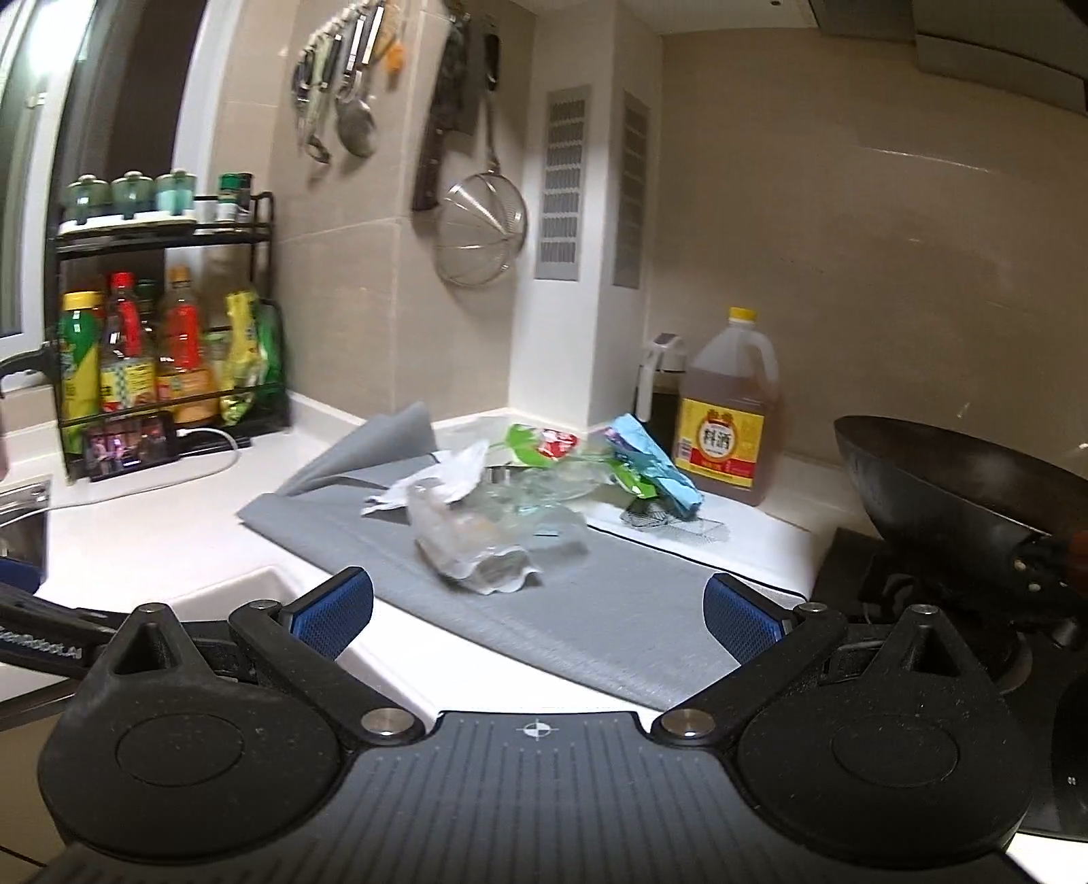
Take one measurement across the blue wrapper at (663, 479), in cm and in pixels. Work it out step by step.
Actual size ~ 13.6 cm
Edges: (613, 422), (694, 514)
Apparent size = sqrt((694 - 613)**2 + (514 - 422)**2) = 123 px
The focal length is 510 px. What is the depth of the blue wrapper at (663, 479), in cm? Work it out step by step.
Distance from the camera = focal length * actual size / apparent size = 510 * 13.6 / 123 = 56.4 cm
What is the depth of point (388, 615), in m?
0.38
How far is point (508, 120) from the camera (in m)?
0.64
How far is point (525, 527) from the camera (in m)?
0.51
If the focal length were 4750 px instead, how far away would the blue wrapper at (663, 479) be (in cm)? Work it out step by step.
Distance from the camera = focal length * actual size / apparent size = 4750 * 13.6 / 123 = 525.2 cm
